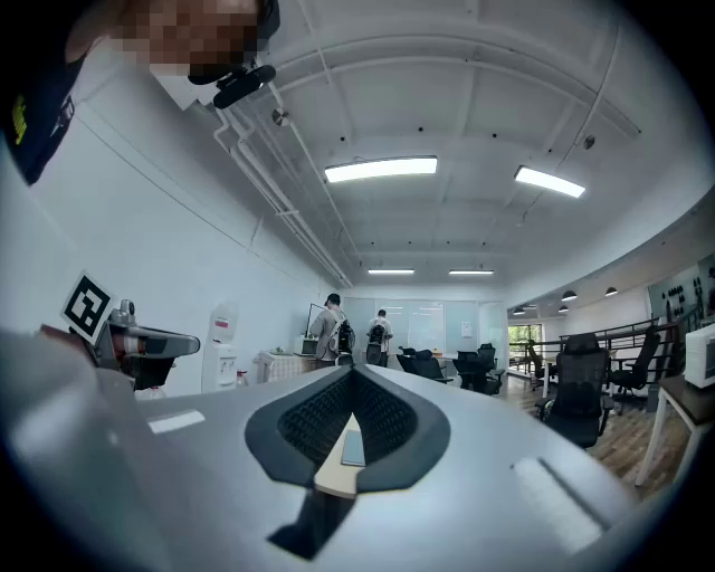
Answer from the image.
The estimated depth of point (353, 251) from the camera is 4.95 m.
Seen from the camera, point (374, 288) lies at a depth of 5.49 m.
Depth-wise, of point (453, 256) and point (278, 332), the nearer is point (278, 332).
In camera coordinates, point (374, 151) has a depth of 2.10 m.
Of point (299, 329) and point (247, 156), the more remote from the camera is point (299, 329).
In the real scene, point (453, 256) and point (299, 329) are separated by 4.42 m, point to point.
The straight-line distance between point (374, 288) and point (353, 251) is 1.42 m.
